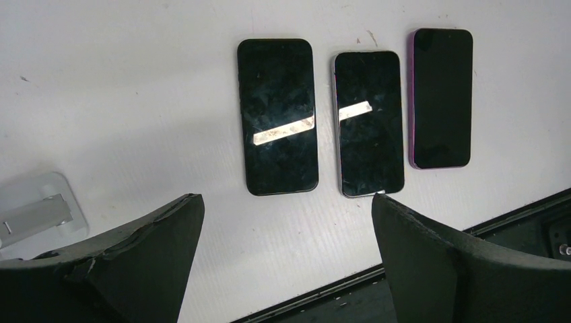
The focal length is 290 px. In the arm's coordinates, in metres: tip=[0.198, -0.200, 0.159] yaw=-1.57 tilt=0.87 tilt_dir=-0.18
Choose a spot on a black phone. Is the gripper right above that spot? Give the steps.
Black phone: pixel (443, 46)
Where the gripper would land: (259, 179)
Error right in the picture: about 0.193 m
Error up in the picture: about 0.139 m
Picture right, in the arm's axes = (cos(yaw), sin(yaw)) = (cos(-1.57), sin(-1.57)) = (0.001, -1.000)
Picture up, in the arm's axes = (-sin(yaw), cos(yaw)) = (1.000, 0.001)
Move = error right * picture right + error up * picture up = 0.193 * (0.001, -1.000) + 0.139 * (1.000, 0.001) = (0.139, -0.193) m
New position = tip + move = (0.198, -0.200) + (0.139, -0.193) = (0.337, -0.393) m
Length of the move = sqrt(0.139^2 + (-0.193)^2) = 0.238 m
Lined up (within 0.02 m)? 0.238 >= 0.02, so no
